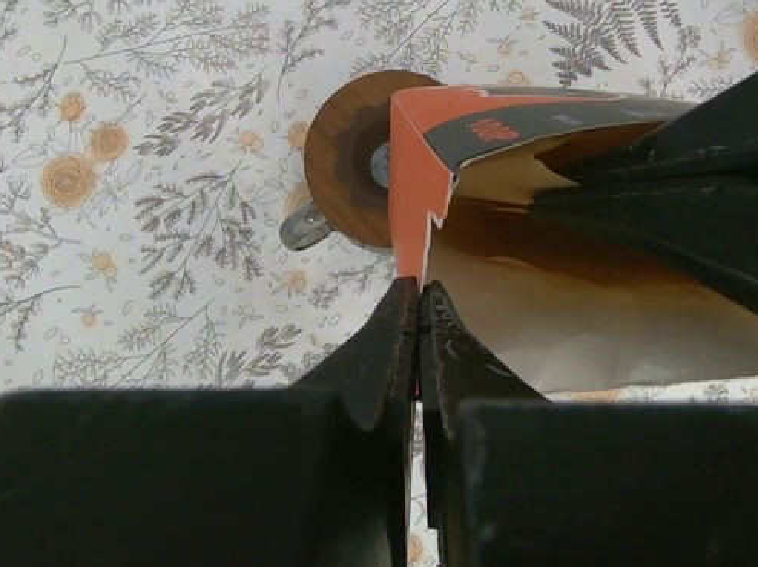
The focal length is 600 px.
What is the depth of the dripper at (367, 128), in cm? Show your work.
Physical size ≈ 9.1 cm
Edge pixels: (337, 230), (384, 73)
Size in the image = √((384 − 337)² + (230 − 73)²) = 164 px
Depth = focal length × physical size ÷ size in the image = 600 × 9.1 ÷ 164 = 33.3 cm
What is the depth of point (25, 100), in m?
0.443
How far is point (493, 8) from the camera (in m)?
0.449
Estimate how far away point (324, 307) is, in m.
0.431
